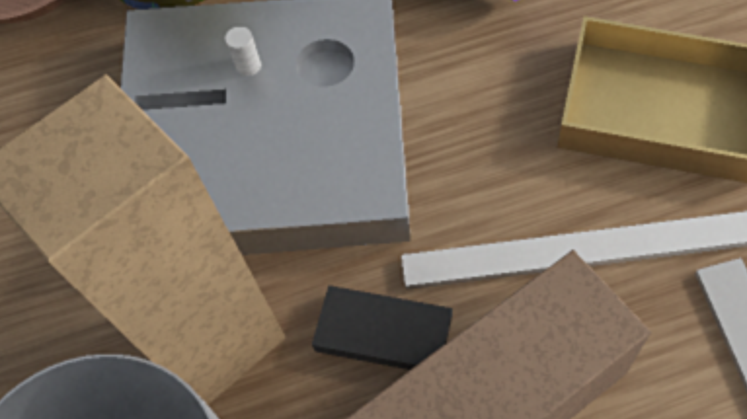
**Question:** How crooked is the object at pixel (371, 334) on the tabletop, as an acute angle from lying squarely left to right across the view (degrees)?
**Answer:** ~14 deg

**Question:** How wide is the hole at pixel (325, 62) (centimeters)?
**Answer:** ~3.1 centimetres

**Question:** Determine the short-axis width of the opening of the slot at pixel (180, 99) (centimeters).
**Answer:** ~0.9 centimetres

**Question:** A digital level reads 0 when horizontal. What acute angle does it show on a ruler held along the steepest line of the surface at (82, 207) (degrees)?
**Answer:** ~0 deg

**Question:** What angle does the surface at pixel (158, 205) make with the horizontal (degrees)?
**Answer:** ~90 deg

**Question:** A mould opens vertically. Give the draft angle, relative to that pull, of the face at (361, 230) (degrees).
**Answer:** ~1 deg

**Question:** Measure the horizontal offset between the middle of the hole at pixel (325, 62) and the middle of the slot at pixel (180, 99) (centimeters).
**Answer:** ~7.8 centimetres

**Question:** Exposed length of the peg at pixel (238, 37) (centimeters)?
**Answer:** ~2.3 centimetres

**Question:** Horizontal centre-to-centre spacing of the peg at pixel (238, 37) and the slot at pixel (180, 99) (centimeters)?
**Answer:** ~4.0 centimetres

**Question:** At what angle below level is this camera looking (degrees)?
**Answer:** ~61 deg

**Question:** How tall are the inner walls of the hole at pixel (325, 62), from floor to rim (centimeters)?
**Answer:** ~1.0 centimetres

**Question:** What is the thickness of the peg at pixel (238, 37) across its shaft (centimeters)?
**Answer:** ~1.3 centimetres

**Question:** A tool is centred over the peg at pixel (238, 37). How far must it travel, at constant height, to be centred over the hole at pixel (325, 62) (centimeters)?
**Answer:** ~4.1 centimetres

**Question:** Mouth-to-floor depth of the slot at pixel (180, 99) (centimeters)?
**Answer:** ~1.2 centimetres

